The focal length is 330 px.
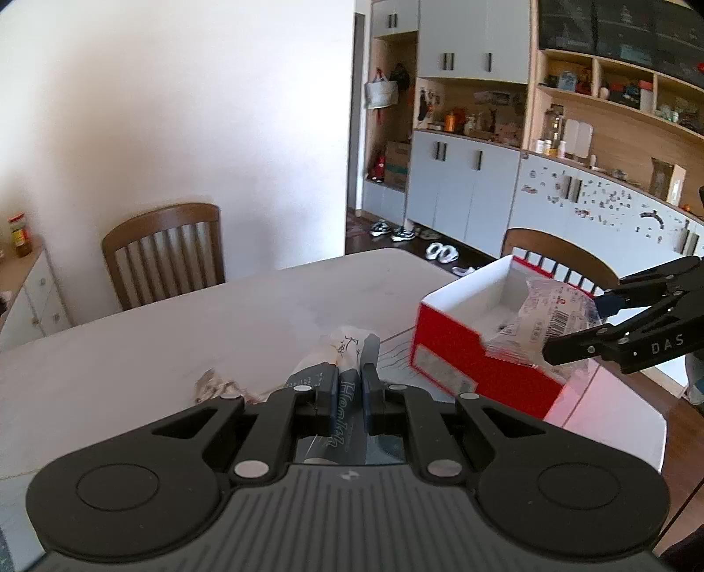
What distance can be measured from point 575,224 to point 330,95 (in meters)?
1.531

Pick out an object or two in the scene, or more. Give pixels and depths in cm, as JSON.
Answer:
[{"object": "thin blue-and-white wrapper", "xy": [348, 352], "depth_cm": 13.8}]

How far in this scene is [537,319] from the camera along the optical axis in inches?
7.80

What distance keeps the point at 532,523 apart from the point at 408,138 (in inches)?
119.32

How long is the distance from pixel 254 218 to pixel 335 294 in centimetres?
77.5

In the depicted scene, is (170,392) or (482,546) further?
(170,392)

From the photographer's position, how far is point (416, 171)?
2.528 m

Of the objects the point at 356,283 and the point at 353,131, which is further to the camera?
the point at 353,131

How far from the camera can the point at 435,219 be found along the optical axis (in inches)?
99.83

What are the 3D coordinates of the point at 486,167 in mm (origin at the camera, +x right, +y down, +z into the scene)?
(933, -853, 1997)

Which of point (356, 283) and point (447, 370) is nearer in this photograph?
point (447, 370)

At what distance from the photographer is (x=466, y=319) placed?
0.514 metres

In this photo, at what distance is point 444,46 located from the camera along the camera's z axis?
6.108 feet

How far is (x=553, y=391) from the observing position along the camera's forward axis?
27.8 cm

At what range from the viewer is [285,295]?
1.938 ft

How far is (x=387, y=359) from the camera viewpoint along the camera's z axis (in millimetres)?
461

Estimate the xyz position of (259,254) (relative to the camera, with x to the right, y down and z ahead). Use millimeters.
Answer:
(-368, -157, 1314)

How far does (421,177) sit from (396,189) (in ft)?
1.087
